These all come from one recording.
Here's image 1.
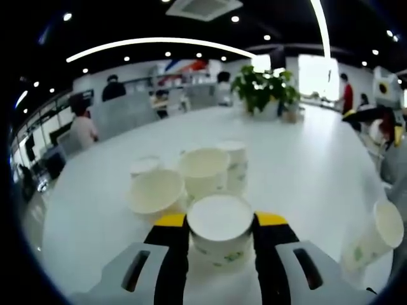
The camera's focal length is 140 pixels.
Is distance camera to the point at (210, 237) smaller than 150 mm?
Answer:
Yes
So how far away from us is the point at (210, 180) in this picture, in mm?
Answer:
161
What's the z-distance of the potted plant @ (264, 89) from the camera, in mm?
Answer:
556
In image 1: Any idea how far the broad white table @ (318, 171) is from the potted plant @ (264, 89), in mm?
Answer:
464
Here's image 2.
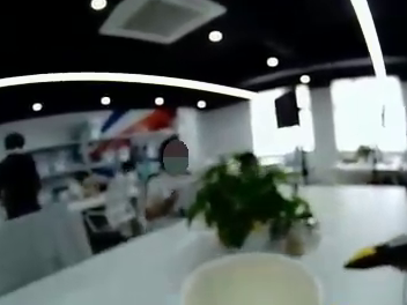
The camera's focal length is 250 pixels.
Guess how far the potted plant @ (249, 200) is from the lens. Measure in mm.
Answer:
685
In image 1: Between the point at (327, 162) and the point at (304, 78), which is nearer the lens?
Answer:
point at (327, 162)
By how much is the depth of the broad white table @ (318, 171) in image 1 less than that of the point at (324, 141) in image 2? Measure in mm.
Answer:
5076
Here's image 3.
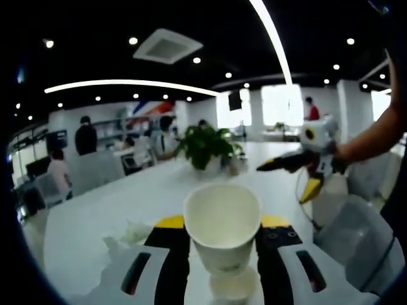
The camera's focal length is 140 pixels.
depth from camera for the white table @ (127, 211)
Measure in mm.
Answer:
499
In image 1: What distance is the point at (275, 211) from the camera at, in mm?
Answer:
187
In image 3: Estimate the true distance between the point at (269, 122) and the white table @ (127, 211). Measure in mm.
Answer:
5709
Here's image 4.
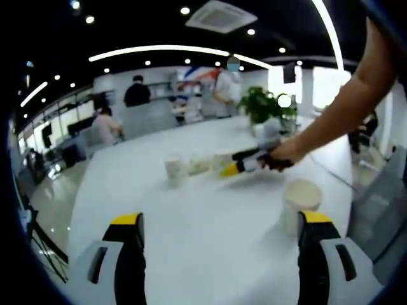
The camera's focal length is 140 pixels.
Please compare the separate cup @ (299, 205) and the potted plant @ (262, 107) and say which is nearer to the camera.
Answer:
separate cup
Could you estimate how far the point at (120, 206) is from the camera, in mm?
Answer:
288
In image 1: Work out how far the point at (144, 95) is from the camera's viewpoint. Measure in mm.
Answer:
816
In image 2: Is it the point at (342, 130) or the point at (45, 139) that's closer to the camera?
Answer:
point at (45, 139)
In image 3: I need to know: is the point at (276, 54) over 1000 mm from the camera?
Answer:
Yes
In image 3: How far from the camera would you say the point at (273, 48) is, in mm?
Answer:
2314
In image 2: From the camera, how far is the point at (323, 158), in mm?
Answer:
5354
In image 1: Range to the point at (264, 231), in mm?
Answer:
73
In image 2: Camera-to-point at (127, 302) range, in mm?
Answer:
562
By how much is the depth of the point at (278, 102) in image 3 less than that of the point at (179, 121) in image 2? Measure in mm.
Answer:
2295
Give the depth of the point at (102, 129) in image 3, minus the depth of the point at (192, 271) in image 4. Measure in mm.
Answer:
3705
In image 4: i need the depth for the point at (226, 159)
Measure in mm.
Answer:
377
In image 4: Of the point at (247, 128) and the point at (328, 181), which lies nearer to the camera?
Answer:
point at (328, 181)
